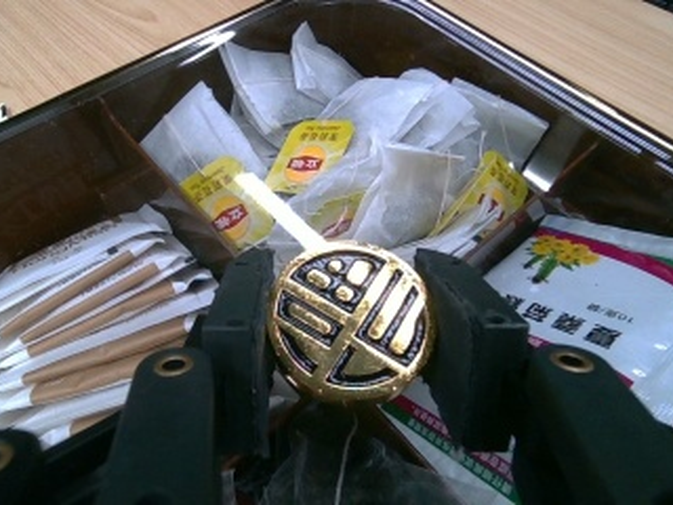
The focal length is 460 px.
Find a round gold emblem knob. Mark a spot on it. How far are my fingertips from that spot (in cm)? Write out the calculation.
Where the fingertips would meet: pixel (340, 278), depth: about 11.2 cm
Round gold emblem knob: pixel (350, 320), depth: about 8.6 cm
Forward = object depth - fingertip depth = 8.6 - 11.2 = -2.6 cm
Right of the fingertips: about 0.0 cm
Down from the fingertips: about 0.6 cm
Total distance = sqrt(forward^2 + right^2 + down^2) = sqrt((-2.6)^2 + 0.0^2 + 0.6^2) = 2.7 cm
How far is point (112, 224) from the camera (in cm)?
17.2
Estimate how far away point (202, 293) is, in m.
0.14
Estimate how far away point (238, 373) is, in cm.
7.1
